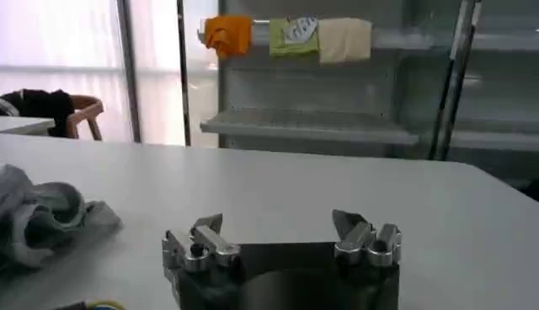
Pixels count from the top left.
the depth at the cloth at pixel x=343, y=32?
Roughly 1033 mm

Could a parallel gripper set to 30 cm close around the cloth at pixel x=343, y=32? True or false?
True

